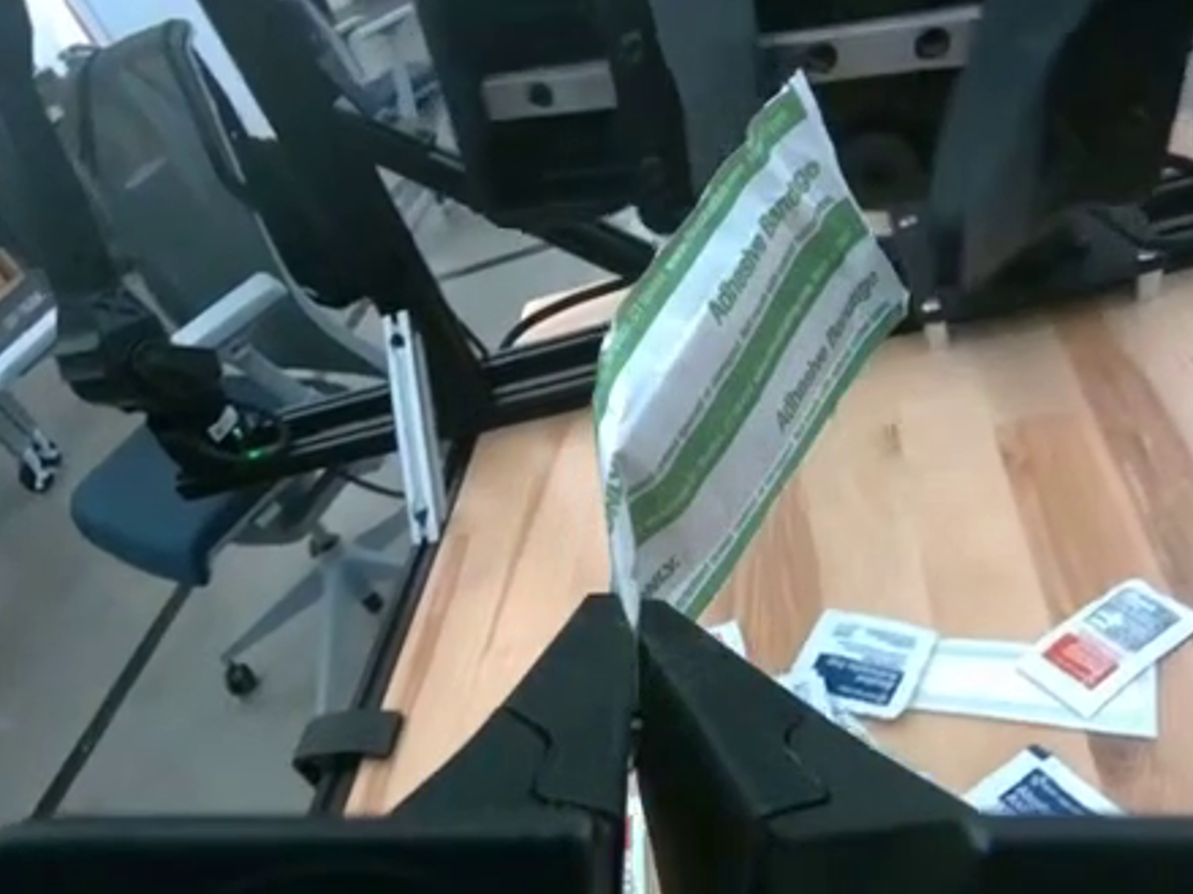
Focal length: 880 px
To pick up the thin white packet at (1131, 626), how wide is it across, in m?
0.030 metres
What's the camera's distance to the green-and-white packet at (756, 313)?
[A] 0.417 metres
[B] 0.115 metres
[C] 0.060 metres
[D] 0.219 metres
[B]
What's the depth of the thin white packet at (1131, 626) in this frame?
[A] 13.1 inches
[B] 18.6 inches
[A]
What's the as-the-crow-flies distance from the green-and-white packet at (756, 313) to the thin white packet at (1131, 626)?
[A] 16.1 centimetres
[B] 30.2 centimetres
[B]
